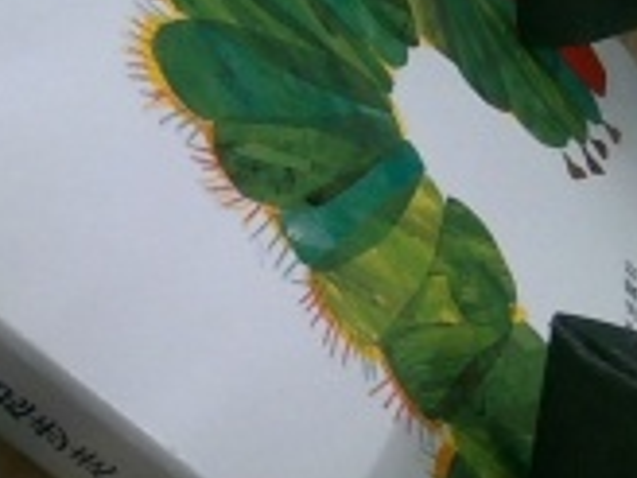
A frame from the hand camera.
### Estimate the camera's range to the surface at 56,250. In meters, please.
approximately 0.068 meters

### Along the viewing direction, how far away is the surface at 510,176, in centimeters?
approximately 13.7 centimeters

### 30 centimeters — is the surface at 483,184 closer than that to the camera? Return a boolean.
true

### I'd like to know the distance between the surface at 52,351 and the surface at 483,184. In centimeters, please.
approximately 7.8 centimeters

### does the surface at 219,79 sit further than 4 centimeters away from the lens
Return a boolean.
true

